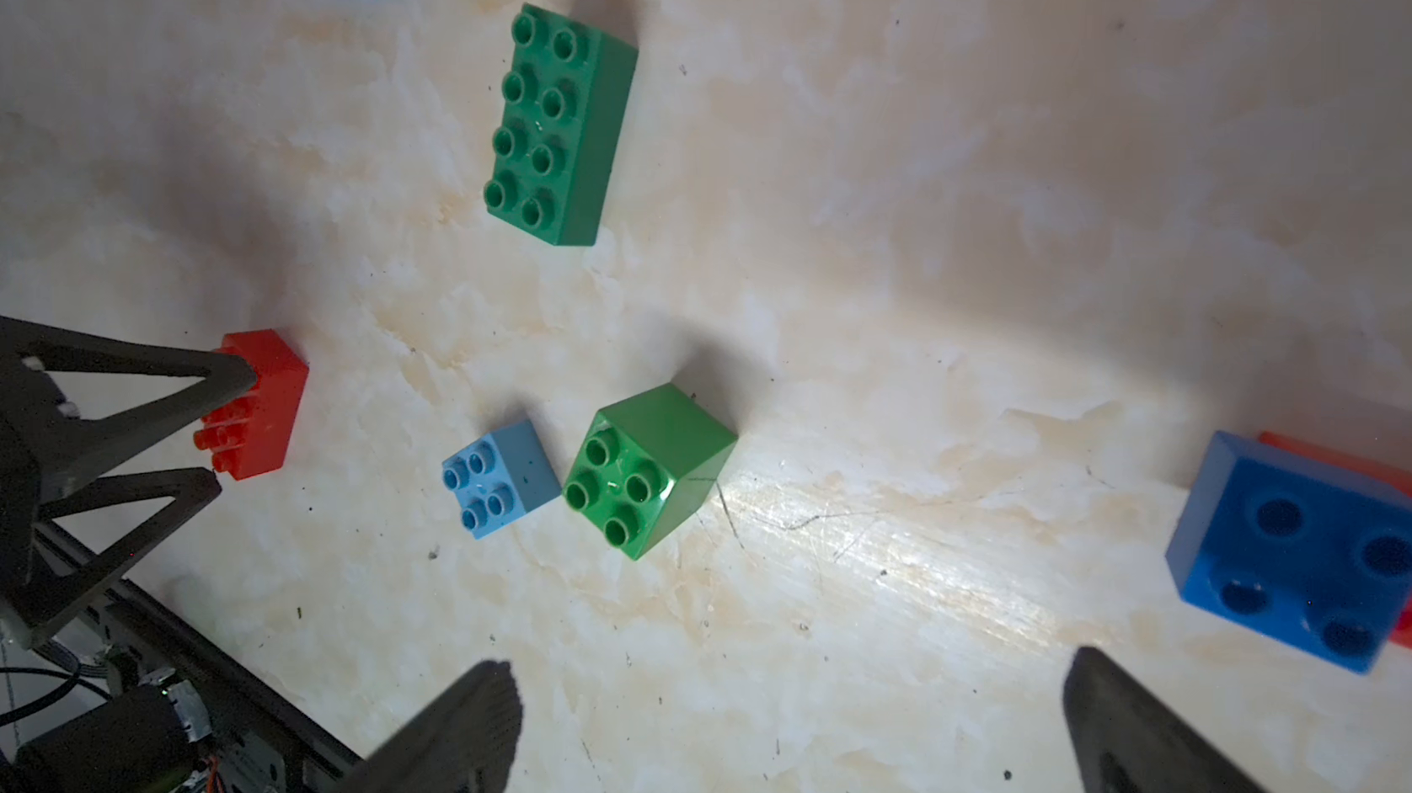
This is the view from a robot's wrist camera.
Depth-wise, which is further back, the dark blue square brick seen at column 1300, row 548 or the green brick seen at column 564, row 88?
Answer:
the green brick
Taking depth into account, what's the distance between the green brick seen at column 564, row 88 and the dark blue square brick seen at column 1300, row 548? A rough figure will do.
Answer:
8 inches
